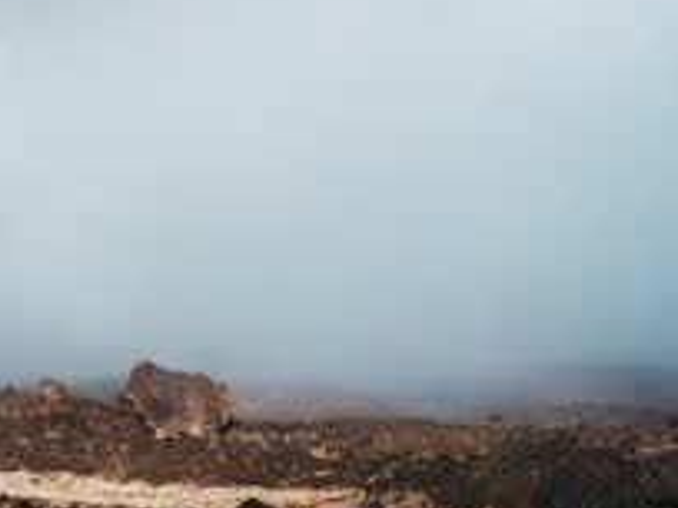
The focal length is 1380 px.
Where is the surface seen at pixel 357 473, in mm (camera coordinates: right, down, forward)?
(590, 7804, 49177)

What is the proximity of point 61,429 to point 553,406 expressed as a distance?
88.0 feet

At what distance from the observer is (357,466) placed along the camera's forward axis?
5018 cm

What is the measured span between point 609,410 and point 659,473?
97.6 ft

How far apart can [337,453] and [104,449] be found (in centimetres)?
891

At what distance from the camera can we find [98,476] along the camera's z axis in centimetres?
4815

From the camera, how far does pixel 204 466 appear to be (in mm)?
49720

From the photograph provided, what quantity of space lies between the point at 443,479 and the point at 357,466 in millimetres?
6892

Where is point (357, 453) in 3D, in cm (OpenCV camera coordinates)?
(64, 766, 5307)

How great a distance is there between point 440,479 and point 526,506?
6957 mm

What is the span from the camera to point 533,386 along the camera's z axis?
252ft

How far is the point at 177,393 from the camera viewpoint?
57787 mm

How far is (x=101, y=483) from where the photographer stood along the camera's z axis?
153ft

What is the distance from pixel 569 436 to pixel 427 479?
30.5ft

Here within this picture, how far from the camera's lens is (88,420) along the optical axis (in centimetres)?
5475

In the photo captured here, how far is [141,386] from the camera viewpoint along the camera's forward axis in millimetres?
58321

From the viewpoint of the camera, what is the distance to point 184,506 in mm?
41546

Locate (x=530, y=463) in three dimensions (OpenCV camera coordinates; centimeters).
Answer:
(543, 604, 4037)
